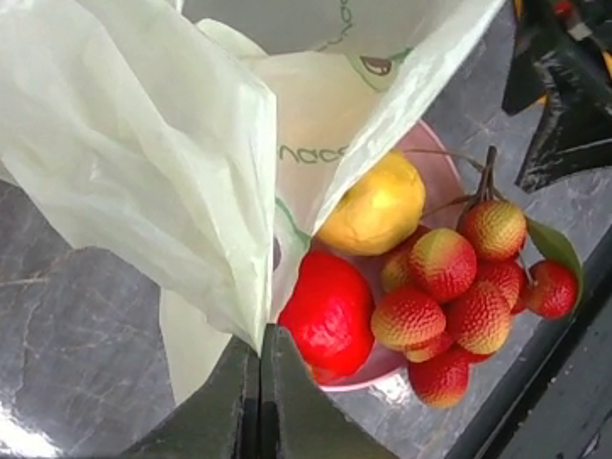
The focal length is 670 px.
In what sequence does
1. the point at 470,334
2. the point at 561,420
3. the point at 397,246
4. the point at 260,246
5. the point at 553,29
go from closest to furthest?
the point at 260,246 → the point at 553,29 → the point at 470,334 → the point at 397,246 → the point at 561,420

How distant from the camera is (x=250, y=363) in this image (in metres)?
0.117

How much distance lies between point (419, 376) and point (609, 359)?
0.218m

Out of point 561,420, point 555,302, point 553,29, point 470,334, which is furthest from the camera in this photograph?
point 561,420

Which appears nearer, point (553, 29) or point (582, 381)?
point (553, 29)

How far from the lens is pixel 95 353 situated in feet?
1.286

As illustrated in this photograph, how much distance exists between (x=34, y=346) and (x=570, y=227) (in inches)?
15.99

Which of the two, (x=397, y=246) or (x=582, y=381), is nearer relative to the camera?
(x=397, y=246)

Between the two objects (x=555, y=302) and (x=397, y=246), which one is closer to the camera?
(x=397, y=246)

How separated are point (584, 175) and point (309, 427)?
1.684 ft

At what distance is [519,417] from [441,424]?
0.072 m

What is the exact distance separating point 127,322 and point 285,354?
30.1 centimetres

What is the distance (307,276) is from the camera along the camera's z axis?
38.2 cm

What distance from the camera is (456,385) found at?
40.5 cm

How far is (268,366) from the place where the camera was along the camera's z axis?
0.115 m

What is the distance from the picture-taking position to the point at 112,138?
0.142 meters

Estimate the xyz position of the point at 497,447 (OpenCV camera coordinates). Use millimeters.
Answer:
(144, 166, 503)

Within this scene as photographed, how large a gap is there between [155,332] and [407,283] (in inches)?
6.17

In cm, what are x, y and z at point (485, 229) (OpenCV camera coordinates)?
(10.5, 0.0, 39.6)

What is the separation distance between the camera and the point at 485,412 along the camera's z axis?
1.649 ft

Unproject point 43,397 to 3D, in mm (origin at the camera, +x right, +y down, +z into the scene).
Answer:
(-155, 99, 379)

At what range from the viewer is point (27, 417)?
14.74 inches

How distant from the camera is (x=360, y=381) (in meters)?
0.426
